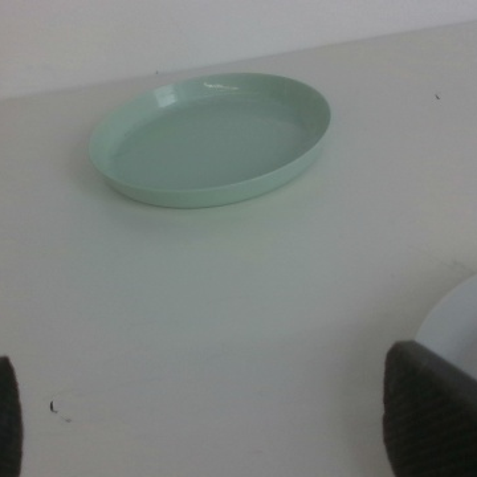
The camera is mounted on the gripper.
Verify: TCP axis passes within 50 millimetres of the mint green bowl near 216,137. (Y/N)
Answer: Y
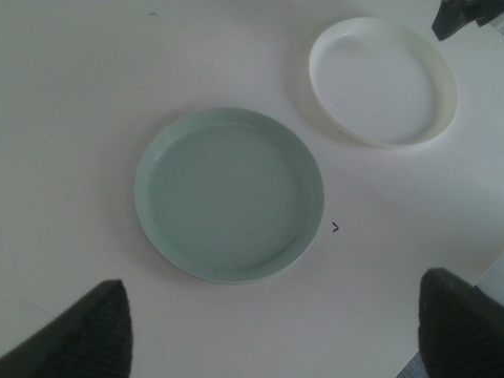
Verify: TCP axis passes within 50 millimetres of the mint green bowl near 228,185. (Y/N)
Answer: N
